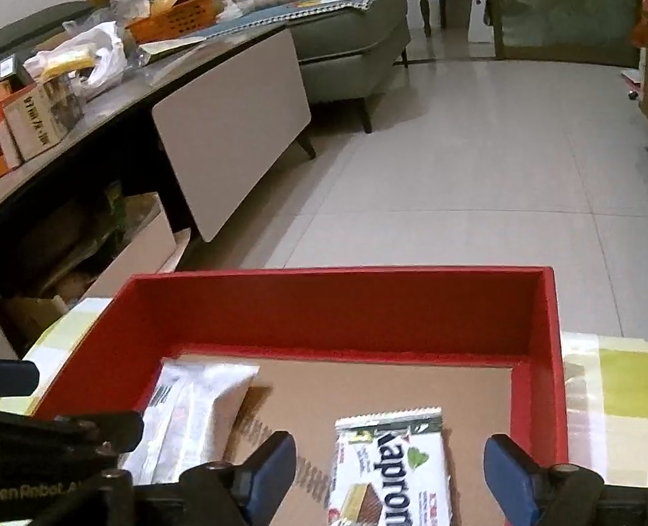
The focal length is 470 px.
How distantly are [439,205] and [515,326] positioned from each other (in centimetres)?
72.9

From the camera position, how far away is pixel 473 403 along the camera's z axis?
0.813 ft

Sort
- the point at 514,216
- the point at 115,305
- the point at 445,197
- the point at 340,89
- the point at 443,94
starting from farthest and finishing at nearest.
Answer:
1. the point at 443,94
2. the point at 340,89
3. the point at 445,197
4. the point at 514,216
5. the point at 115,305

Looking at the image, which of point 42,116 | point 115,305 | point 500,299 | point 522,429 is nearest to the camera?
point 522,429

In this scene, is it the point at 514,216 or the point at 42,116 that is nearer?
the point at 42,116

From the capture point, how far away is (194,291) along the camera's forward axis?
316 mm

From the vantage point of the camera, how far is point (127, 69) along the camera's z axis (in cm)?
99.5

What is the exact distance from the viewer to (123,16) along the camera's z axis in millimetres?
1352

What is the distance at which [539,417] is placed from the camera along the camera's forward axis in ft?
0.647

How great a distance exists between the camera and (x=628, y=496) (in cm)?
6.8

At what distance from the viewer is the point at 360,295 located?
280 millimetres

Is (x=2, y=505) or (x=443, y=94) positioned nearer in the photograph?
(x=2, y=505)

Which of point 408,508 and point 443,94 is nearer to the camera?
point 408,508

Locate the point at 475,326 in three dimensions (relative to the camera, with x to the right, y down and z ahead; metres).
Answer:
(0.090, 0.037, 0.267)

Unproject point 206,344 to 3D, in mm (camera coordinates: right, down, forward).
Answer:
(-89, 59, 343)

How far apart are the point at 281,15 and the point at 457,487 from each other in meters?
1.288

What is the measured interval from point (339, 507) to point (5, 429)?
15.2 centimetres

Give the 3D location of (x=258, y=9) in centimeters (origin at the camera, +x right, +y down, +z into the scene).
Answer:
(-26.9, -95.1, 155.8)

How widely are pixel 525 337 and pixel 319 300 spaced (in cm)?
12.8

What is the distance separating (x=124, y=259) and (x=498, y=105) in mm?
1261

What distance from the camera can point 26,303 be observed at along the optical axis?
577mm

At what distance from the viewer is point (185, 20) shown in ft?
4.496

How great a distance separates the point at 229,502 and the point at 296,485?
0.175 m
